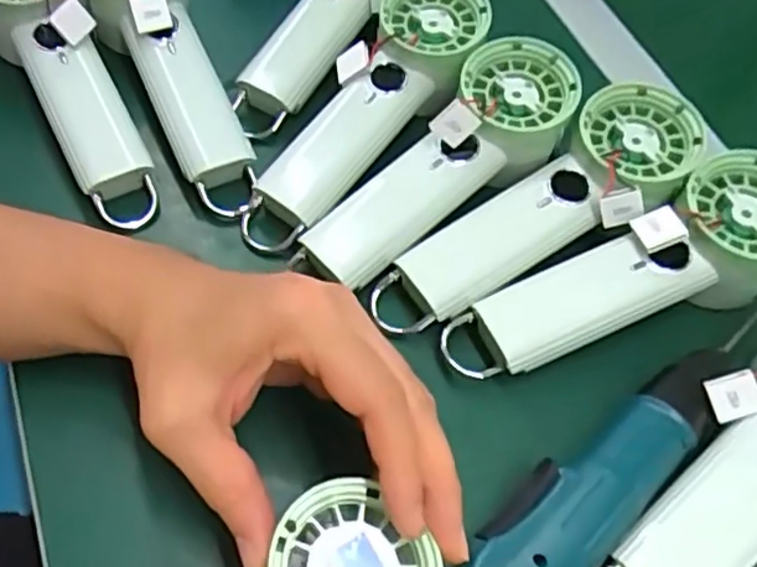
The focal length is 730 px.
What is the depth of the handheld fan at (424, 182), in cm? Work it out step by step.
Edge pixels: (562, 52), (343, 285)
Physical size: about 17.1 cm
Size in the image = sqrt((562 - 343)^2 + (285 - 52)^2) = 320 px
Distance from the camera = focal length * physical size / size in the image = 730 * 17.1 / 320 = 39.0 cm
